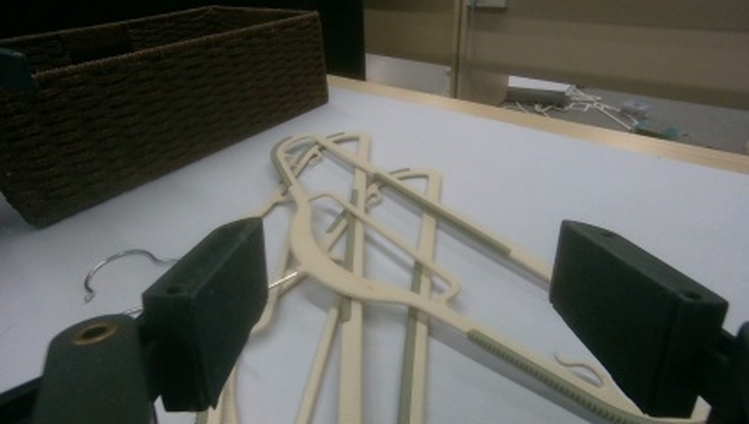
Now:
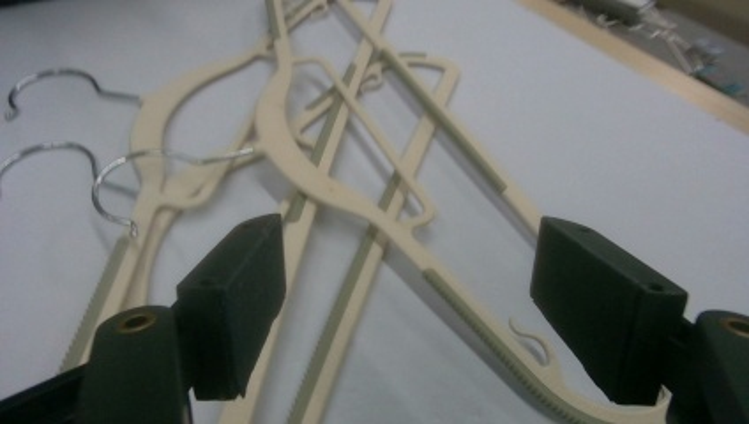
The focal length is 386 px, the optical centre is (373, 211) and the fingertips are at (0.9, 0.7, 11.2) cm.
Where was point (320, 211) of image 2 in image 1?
[365, 308]
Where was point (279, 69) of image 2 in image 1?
[299, 206]
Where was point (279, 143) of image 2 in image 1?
[317, 262]
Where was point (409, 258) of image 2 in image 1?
[451, 325]
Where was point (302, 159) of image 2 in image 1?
[339, 269]
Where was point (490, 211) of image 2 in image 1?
[504, 273]
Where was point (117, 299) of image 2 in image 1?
out of view
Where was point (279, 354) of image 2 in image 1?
out of view
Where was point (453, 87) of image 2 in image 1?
[439, 186]
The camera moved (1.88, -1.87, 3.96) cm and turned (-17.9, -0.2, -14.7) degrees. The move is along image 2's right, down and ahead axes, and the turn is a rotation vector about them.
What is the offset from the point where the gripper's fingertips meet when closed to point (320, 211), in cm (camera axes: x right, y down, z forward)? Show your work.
In image 1: (365, 308)
Lens distortion: small
Without the rotation = (365, 308) rotated by (17.9, 0.2, 14.7) degrees = (358, 182)
Shift in x = 358 - 320 = 38 px
Pixels from centre = 358 - 373 = -15 px
Depth = (focal length * move right - pixels from centre * move ahead) / shift = (386 * 1.88 - (-15) * 3.96) / 38 = (725.68 - (-59.4)) / 38 = 785.08 / 38 = 20.7 cm
Right of the camera = (x - centre x) * depth / focal length = (320 - 373) * 20.7 / 386 = -2.8 cm
Down from the camera = (y - centre y) * depth / focal length = (211 - 211) * 20.7 / 386 = 0.0 cm
From the fingertips = (right, down, depth) - fingertips = (-2.8, 0.0, 20.7) - (0.9, 0.7, 11.2) = (-3.7, -0.7, 9.5) cm
Between the fingers? no
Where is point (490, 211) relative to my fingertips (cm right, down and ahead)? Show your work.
In image 1: (504, 273)
Lens distortion: small
Without the rotation = (504, 273) rotated by (17.9, 0.2, 14.7) degrees = (499, 184)
Shift in y = 184 - 211 = -27 px
Pixels from centre = 184 - 211 = -27 px
Depth = (focal length * move down - pixels from centre * move ahead) / shift = (386 * (-1.87) - (-27) * 3.96) / (-27) = (-721.82 - (-106.92)) / (-27) = -614.9 / (-27) = 22.8 cm
Right of the camera = (x - centre x) * depth / focal length = (490 - 373) * 22.8 / 386 = 6.9 cm
Down from the camera = (y - centre y) * depth / focal length = (211 - 211) * 22.8 / 386 = 0.0 cm
From the fingertips = (right, down, depth) - fingertips = (6.9, 0.0, 22.8) - (0.9, 0.7, 11.2) = (6.0, -0.7, 11.6) cm
Between the fingers? no
